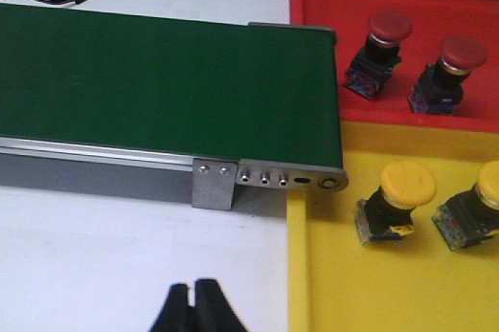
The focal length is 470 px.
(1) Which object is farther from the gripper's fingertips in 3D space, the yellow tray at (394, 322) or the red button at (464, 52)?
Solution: The red button
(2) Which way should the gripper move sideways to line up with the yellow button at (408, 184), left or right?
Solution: Right
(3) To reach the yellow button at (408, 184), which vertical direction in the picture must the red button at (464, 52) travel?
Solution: Down
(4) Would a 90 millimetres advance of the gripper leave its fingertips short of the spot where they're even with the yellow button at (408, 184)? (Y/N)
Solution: Y
